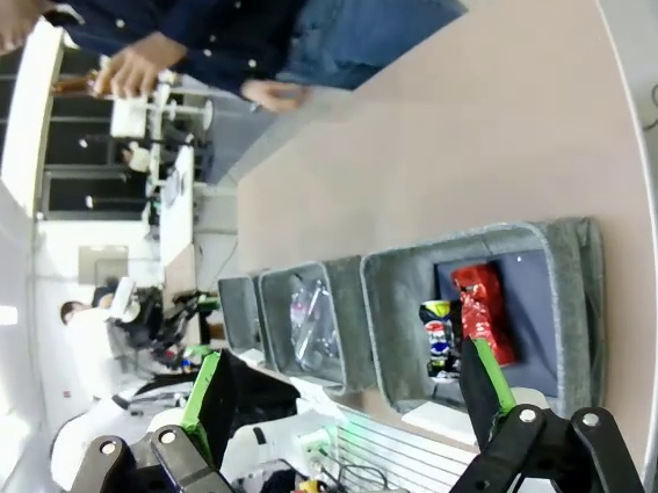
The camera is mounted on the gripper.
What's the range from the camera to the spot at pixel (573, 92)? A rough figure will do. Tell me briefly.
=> The spot at pixel (573, 92) is at a depth of 38 cm.
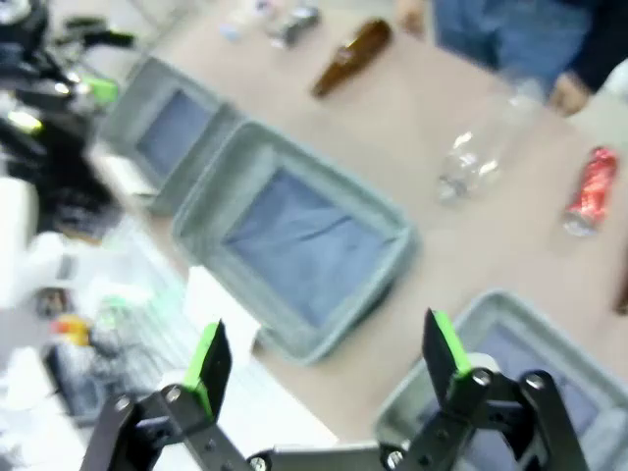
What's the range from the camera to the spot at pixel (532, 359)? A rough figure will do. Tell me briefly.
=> The spot at pixel (532, 359) is at a depth of 37 cm.
